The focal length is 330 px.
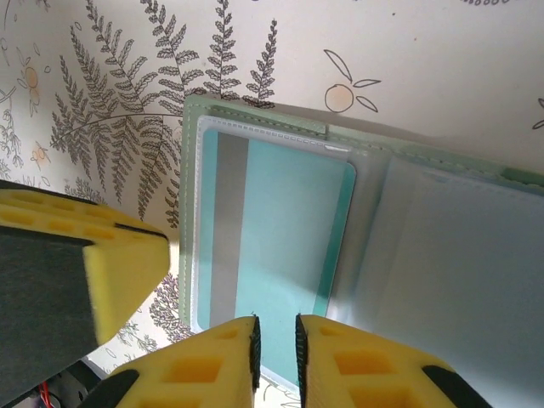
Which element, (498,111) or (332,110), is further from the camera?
(332,110)

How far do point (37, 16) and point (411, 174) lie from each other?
0.630ft

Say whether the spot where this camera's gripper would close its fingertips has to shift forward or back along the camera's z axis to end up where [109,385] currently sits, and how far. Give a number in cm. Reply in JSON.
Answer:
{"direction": "back", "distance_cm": 3.5}

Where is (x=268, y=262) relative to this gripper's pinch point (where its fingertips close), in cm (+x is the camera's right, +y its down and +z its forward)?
(-0.3, -1.5, 2.4)

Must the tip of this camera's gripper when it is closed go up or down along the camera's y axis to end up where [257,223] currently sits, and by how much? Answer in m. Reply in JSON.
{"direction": "up", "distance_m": 0.029}

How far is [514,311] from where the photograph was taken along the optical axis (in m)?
0.078

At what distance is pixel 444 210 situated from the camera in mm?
81

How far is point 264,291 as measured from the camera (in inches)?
4.78

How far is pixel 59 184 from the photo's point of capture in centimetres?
19.7

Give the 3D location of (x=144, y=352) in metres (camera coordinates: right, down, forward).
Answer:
(-0.077, 0.088, 0.196)

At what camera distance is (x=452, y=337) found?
3.45 inches

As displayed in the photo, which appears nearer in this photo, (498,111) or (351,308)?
(498,111)

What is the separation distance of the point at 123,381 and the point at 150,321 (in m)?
0.134

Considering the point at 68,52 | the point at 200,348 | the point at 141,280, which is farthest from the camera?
the point at 68,52

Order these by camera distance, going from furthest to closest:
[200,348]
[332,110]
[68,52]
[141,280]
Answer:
[68,52] > [141,280] > [332,110] > [200,348]

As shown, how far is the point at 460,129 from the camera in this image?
8.0 cm

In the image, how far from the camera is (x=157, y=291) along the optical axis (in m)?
0.171

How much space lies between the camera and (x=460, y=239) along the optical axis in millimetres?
81

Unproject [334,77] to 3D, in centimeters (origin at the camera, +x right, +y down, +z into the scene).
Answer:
(1.7, -3.5, 9.3)

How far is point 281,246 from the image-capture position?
4.43 inches

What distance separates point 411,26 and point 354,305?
7.8 cm

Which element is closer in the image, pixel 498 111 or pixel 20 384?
pixel 498 111

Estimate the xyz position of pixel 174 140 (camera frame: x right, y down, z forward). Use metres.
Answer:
(-0.040, -0.025, 0.134)

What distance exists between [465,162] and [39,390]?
0.368m

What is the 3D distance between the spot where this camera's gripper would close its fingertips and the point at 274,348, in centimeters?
3.7

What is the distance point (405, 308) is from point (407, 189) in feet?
0.113
